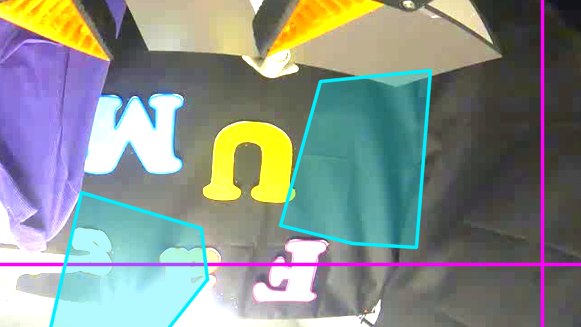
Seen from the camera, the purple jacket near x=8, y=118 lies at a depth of 30 cm.
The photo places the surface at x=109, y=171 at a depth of 87 cm.
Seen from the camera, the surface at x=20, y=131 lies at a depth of 31 cm.
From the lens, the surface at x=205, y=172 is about 98 cm away.
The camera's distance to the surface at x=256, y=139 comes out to 101 cm.
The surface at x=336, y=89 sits 101 cm from the camera.
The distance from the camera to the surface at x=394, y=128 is 104 cm.
